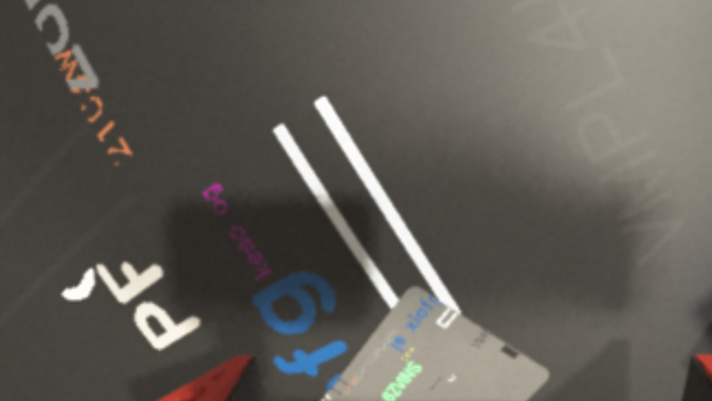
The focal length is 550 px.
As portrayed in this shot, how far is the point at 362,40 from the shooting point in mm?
141

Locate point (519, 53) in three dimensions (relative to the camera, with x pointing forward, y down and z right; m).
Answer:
(0.133, -0.038, 0.040)

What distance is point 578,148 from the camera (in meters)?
0.137

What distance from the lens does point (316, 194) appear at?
0.514ft

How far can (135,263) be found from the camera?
17.8 centimetres

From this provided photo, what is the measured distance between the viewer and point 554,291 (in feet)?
0.495

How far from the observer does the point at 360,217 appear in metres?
0.156

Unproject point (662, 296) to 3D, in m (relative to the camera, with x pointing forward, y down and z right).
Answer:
(0.144, 0.028, 0.090)

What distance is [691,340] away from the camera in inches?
5.76

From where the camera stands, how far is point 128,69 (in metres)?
0.157

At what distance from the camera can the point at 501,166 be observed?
5.63 inches
